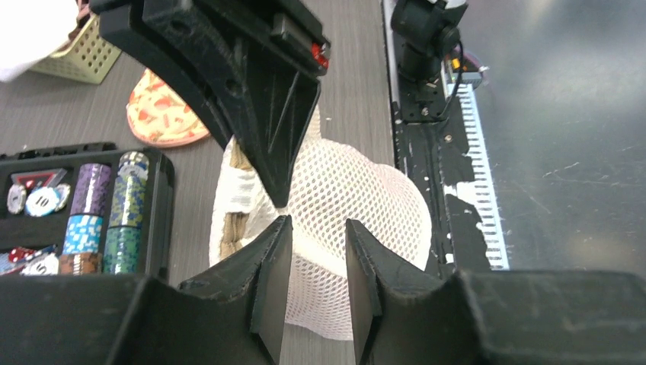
The 3D distance between pixel (356, 36) and pixel (283, 344) comes to 507 millimetres.
Of pixel (263, 252) and pixel (240, 228), the one in front from the camera's view is pixel (263, 252).
In the real scene, pixel (401, 103) and pixel (240, 228) are separated by 406 millimetres, point to point.
Measured from the camera, pixel (401, 103) is 512 millimetres away.
The direct distance between pixel (473, 89) and pixel (127, 74) works out to 594 millimetres.
Comparing how far pixel (473, 89) and pixel (283, 344) are from the camera, the nearer is pixel (283, 344).
Pixel (127, 74) has a depth from the camera of 583 millimetres.
The camera depth at pixel (356, 36) is 584 millimetres.
